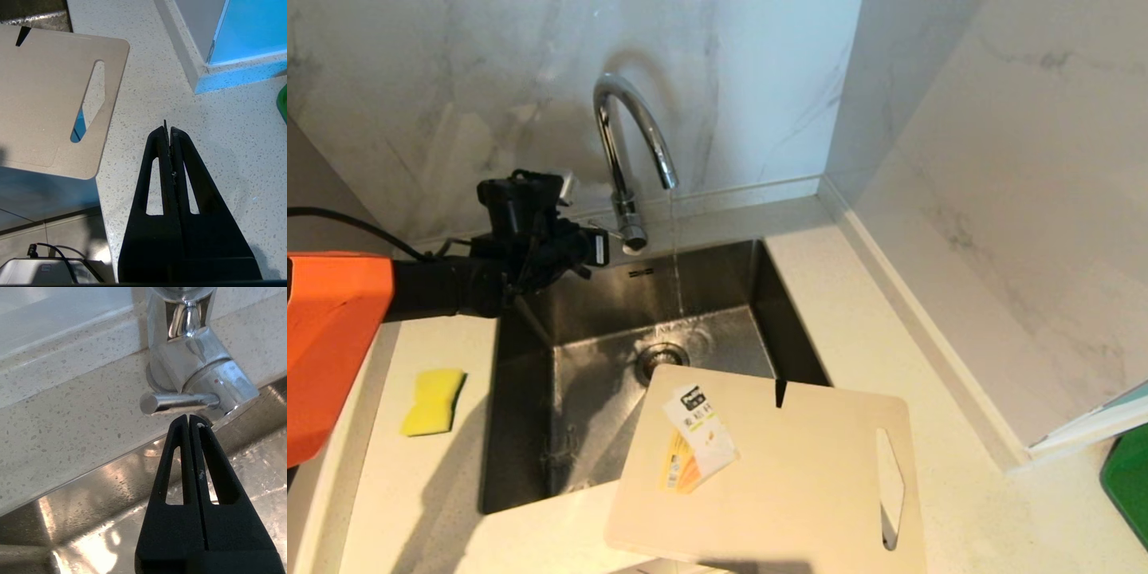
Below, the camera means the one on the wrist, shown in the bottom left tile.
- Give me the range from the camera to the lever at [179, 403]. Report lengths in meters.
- Approximately 0.15m.
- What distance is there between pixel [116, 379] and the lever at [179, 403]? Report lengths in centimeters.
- Approximately 13cm.
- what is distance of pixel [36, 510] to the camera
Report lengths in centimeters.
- Approximately 25cm.
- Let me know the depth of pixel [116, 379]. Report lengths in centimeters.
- Approximately 26cm.
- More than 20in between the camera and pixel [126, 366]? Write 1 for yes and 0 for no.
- 0
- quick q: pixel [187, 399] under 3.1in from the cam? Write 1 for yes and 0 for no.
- 0
